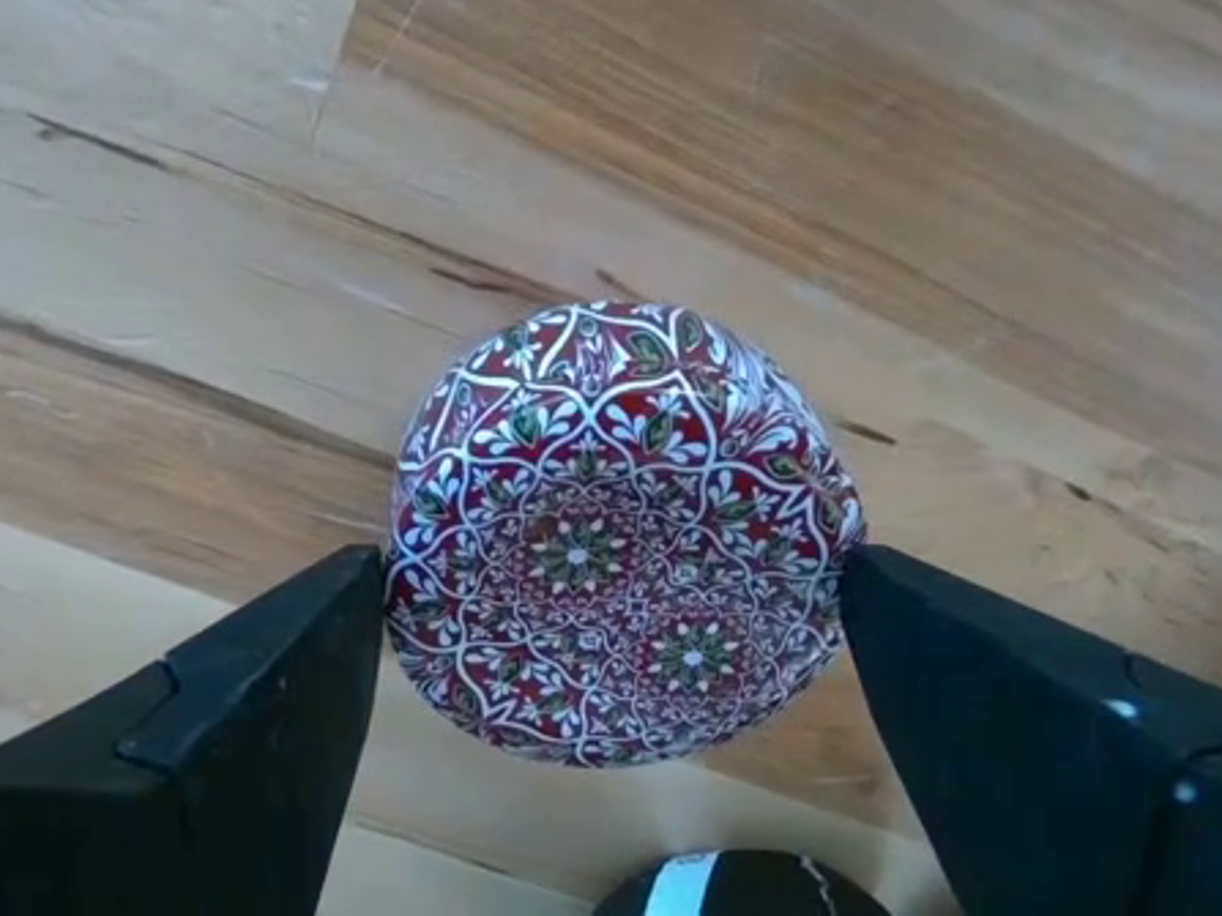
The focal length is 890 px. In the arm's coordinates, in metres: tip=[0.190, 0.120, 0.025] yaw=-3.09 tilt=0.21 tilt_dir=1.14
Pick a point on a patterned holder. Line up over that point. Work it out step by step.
Patterned holder: at (616, 537)
Where the gripper would land: (634, 578)
Error right in the image ~ -0.003 m
Error up in the image ~ 0.008 m
Image right, in the arm's axes = (cos(yaw), sin(yaw)) = (cos(-3.09), sin(-3.09)) = (-0.999, -0.052)
Image up, in the arm's axes = (-sin(yaw), cos(yaw)) = (0.052, -0.999)
Move = error right * image right + error up * image up = -0.003 * (-0.999, -0.052) + 0.008 * (0.052, -0.999) = (0.003, -0.008) m
Target = tip + move = (0.190, 0.120) + (0.003, -0.008) = (0.193, 0.112) m
Length of the move = sqrt(0.003**2 + (-0.008)**2) = 0.009 m
Lined up to begin with (within 0.02 m)? 0.009 < 0.02, so yes
